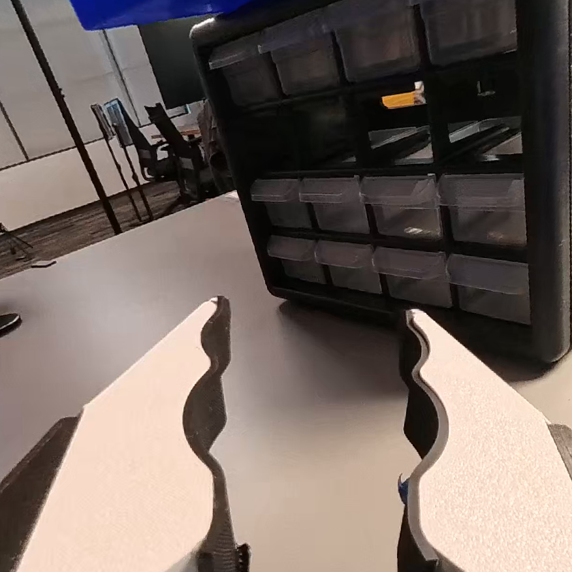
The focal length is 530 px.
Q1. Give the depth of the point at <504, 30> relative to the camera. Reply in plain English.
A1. The point at <504, 30> sits 241mm from the camera.

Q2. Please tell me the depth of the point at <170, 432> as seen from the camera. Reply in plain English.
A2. The depth at the point at <170, 432> is 89mm.

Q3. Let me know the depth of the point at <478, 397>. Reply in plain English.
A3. The point at <478, 397> has a depth from the camera of 96mm.

